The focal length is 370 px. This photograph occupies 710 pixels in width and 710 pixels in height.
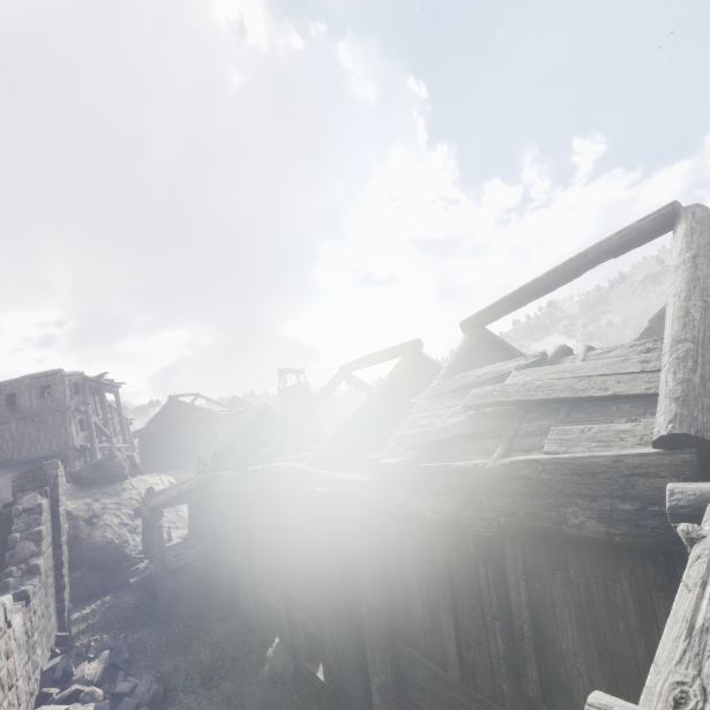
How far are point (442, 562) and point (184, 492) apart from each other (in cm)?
1354

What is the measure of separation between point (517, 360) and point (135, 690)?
11.6m

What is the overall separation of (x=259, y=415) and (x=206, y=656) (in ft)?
45.1

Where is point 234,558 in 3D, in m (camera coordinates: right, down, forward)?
(-4.31, 7.32, 13.16)

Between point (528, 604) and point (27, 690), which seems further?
point (27, 690)

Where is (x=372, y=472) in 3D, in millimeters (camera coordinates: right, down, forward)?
(321, 2215, 6843)

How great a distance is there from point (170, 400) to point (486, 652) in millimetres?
44664

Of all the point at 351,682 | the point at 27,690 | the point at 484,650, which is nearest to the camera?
the point at 484,650

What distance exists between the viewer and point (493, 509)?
4346 mm

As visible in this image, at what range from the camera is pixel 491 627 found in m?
4.52

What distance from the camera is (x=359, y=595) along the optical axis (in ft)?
27.5

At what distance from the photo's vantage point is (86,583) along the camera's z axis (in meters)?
18.0

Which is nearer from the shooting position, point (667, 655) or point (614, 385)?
point (667, 655)

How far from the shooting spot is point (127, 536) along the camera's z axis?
20.0m

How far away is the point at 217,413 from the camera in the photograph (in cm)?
4253

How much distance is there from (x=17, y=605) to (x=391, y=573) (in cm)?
929

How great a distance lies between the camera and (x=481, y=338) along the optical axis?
9848mm

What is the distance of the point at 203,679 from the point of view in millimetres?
9422

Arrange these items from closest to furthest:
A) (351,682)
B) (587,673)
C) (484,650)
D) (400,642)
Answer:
(587,673) < (484,650) < (400,642) < (351,682)

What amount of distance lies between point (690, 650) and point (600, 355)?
4414 mm

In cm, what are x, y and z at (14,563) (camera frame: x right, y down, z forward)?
(-1000, 617, 1085)

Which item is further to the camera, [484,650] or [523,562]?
[484,650]

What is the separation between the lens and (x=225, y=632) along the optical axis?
11466mm
